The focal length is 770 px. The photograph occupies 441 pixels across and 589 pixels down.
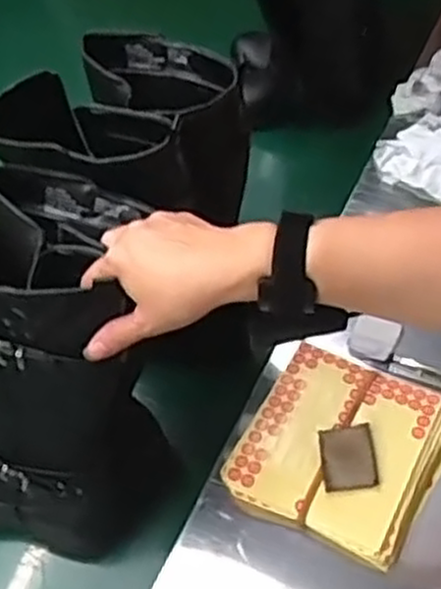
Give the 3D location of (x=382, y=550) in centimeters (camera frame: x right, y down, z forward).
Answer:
(14.7, 23.0, 68.5)

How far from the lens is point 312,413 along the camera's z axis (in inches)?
30.05

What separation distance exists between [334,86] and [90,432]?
550 mm

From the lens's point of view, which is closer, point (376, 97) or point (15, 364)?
point (15, 364)

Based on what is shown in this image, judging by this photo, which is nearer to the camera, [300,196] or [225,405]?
[225,405]

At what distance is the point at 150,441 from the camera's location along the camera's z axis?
0.78 m

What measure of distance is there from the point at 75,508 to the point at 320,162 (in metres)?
0.58

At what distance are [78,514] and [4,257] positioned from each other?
0.27 meters

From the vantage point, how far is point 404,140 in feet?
3.24

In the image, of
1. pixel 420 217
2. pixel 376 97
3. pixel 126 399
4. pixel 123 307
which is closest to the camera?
pixel 420 217

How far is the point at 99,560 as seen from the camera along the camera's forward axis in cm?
77.0

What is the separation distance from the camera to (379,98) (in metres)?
1.04

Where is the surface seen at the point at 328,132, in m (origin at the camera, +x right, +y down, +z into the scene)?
(0.147, -0.219, 1.034)

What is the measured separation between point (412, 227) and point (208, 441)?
40.7 cm

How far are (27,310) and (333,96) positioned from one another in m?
0.59

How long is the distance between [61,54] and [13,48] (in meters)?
0.09

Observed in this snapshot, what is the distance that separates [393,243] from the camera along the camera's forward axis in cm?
46.2

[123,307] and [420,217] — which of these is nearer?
[420,217]

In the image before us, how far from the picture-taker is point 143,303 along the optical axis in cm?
52.2

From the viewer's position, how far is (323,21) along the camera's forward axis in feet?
3.12

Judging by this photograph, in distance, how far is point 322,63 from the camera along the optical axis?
0.97 m

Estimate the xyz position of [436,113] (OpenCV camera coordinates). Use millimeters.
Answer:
(287, -239, 1004)

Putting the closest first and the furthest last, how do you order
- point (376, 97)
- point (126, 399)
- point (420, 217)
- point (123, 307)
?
1. point (420, 217)
2. point (123, 307)
3. point (126, 399)
4. point (376, 97)
